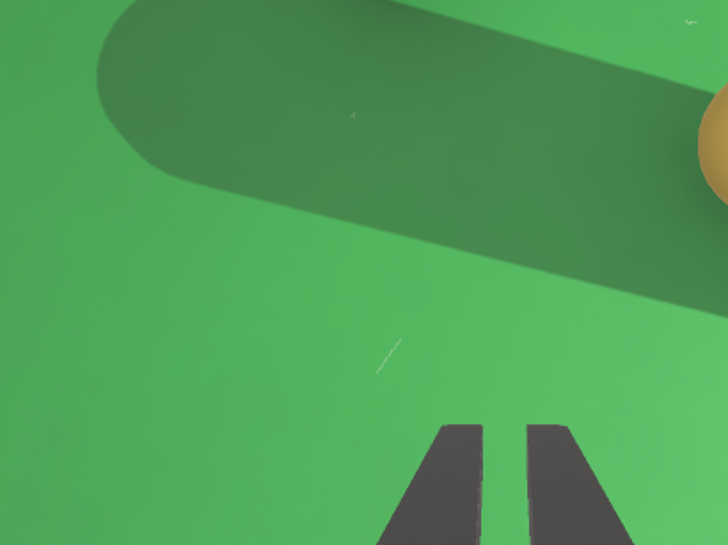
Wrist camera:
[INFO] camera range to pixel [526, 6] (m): 0.216
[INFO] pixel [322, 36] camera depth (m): 0.226
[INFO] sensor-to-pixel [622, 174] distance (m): 0.199
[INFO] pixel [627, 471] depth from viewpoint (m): 0.181
